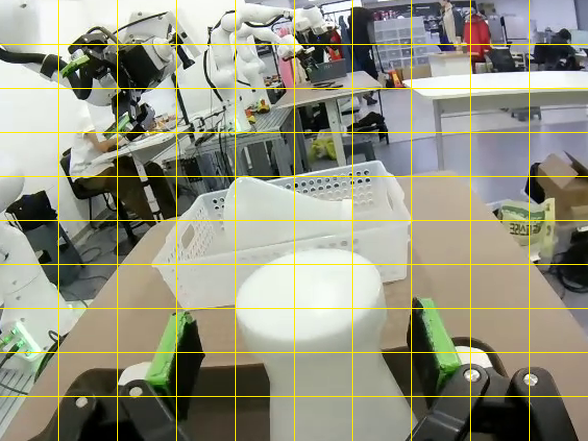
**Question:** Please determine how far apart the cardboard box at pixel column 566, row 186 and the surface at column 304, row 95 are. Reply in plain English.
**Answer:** My estimate is 1.54 metres.

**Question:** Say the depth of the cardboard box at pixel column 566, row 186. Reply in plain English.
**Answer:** Somewhere near 1.49 metres.

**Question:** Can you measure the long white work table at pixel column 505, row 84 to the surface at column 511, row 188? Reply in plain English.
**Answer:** Best guess: 1.21 metres.

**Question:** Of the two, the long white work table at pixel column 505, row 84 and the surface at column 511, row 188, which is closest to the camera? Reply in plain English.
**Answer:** The closer one is the long white work table at pixel column 505, row 84.

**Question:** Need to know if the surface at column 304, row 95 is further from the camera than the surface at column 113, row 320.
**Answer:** yes

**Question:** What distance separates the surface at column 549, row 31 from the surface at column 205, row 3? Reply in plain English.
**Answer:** Approximately 5.55 metres.

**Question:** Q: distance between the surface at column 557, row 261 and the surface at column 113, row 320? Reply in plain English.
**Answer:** approx 1.90 metres

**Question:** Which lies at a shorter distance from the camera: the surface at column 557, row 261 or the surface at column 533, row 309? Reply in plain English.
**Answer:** The surface at column 533, row 309 is the nearer one.

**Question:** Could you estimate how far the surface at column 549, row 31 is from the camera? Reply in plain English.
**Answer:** About 4.82 metres.

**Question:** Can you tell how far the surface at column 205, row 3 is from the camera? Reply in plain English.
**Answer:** 3.53 metres.

